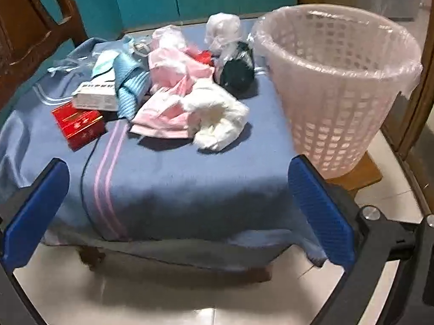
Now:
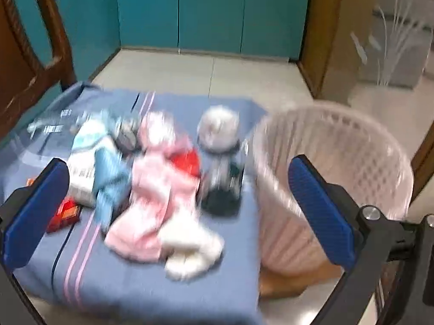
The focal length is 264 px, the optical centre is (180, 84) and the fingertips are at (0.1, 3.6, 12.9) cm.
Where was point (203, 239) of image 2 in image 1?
[225, 96]
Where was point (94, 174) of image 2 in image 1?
[114, 80]
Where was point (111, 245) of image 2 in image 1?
[138, 133]
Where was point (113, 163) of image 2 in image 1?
[131, 60]
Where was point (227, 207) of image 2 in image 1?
[244, 76]
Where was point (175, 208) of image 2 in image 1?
[194, 83]
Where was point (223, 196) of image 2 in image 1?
[237, 65]
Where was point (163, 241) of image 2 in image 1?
[187, 107]
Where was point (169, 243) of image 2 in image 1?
[194, 106]
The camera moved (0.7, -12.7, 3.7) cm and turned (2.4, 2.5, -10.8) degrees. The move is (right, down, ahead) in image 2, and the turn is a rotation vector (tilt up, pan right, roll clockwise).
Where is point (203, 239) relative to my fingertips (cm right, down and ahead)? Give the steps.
In image 1: (225, 96)
Lens distortion: too large to triangulate
Depth ≈ 23.4 cm
Right of the camera ≈ 2.3 cm
Down from the camera ≈ 15.8 cm
From the fingertips = (right, down, depth) − fingertips = (2.3, 15.8, 23.4) − (0.1, 3.6, 12.9) = (2.2, 12.2, 10.5) cm
Between the fingers? no
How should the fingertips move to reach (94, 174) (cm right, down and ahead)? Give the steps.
In image 1: (114, 80)
Lens distortion: too large to triangulate
Depth ≈ 30.7 cm
Right of the camera ≈ -10.9 cm
Down from the camera ≈ 11.4 cm
From the fingertips = (right, down, depth) − fingertips = (-10.9, 11.4, 30.7) − (0.1, 3.6, 12.9) = (-11.0, 7.8, 17.8) cm
Between the fingers? no
